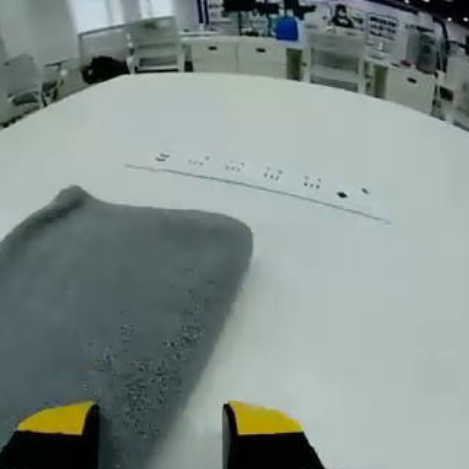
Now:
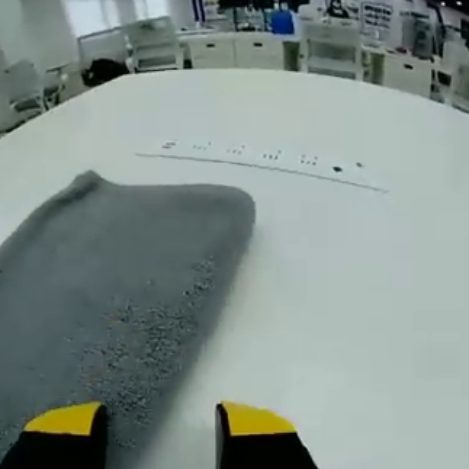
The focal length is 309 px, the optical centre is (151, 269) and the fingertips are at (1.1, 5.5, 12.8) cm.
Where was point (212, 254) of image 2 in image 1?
[207, 284]
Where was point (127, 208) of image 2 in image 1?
[114, 230]
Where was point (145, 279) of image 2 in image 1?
[137, 304]
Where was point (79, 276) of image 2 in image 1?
[66, 298]
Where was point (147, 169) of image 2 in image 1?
[139, 183]
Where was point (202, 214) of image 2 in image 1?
[195, 242]
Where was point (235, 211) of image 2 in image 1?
[232, 241]
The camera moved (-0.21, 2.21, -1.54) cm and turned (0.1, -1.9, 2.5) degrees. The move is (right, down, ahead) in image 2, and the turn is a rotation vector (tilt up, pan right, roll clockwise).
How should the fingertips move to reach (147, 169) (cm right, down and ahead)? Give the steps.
Same point in image 1: (139, 183)
Lens distortion: too large to triangulate
Depth by eye ≈ 32.8 cm
Right of the camera ≈ -0.5 cm
Down from the camera ≈ -11.0 cm
Offset = (right, down, depth) - fingertips = (-0.5, -11.0, 32.8) - (1.1, 5.5, 12.8) = (-1.6, -16.5, 20.0) cm
Between the fingers? no
